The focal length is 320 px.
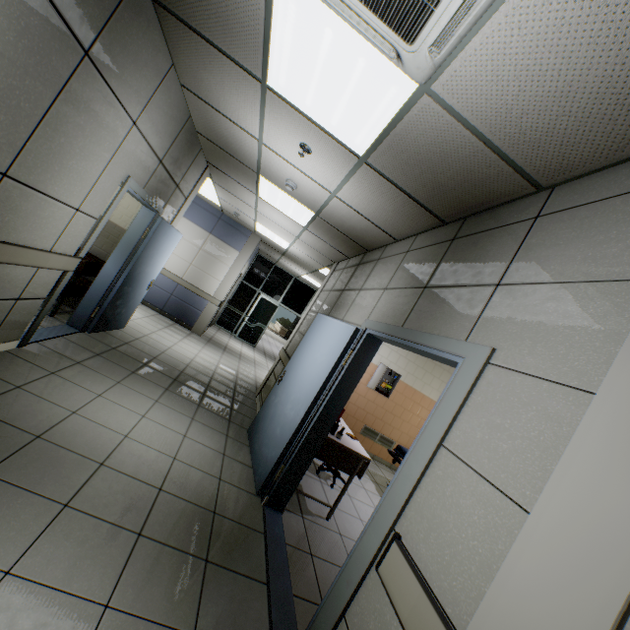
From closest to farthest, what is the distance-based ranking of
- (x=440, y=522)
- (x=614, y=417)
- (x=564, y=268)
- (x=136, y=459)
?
(x=614, y=417) < (x=440, y=522) < (x=564, y=268) < (x=136, y=459)

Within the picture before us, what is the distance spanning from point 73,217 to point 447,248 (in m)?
3.49

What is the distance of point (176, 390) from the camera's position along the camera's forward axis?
182 inches

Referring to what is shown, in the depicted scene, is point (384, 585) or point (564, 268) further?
point (564, 268)

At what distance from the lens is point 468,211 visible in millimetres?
2607

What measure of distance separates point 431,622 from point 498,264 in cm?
184

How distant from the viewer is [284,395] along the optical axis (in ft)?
13.4

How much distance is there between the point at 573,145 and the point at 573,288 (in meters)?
0.79

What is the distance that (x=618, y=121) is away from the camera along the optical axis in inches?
55.6

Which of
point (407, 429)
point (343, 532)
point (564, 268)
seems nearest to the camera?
point (564, 268)

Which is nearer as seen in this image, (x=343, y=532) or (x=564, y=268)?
(x=564, y=268)

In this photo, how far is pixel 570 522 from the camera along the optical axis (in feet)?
3.19

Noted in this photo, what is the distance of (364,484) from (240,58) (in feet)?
19.2

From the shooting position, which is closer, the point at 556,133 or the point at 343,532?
the point at 556,133

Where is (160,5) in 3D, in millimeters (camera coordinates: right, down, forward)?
(-1177, -2365, 2406)

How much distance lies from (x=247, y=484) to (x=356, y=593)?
2.09 meters

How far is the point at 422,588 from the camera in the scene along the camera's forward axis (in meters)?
1.25

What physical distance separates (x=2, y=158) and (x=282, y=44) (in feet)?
6.45

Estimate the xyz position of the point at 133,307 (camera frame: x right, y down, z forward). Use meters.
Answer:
(-3.22, -0.13, 5.59)

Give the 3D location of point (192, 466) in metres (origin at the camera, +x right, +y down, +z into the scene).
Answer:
(-1.23, 1.51, 3.15)

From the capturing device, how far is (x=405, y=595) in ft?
4.25

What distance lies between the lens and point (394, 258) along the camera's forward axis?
149 inches

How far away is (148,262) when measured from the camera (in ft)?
16.8
